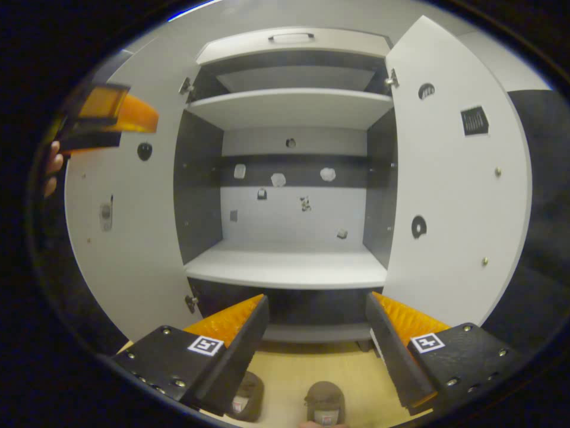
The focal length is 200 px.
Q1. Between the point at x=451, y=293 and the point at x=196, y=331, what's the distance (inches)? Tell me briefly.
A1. Straight line: 10.3 inches.

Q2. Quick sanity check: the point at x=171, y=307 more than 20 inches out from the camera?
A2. No.

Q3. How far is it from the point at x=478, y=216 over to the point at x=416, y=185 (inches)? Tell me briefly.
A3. 5.6 inches or so.

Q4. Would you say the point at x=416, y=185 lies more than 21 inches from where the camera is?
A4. No.

